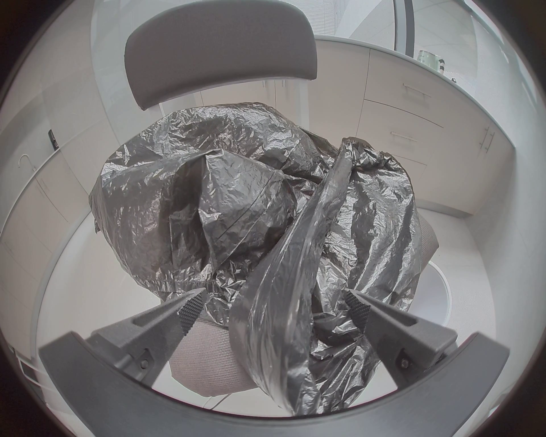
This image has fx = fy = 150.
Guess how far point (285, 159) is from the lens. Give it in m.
0.180
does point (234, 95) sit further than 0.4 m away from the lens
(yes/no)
yes
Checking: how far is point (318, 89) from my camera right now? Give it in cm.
46.5
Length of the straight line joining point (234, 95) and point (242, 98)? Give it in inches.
1.6
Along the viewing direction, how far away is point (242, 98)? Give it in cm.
54.6
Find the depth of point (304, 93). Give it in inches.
12.0
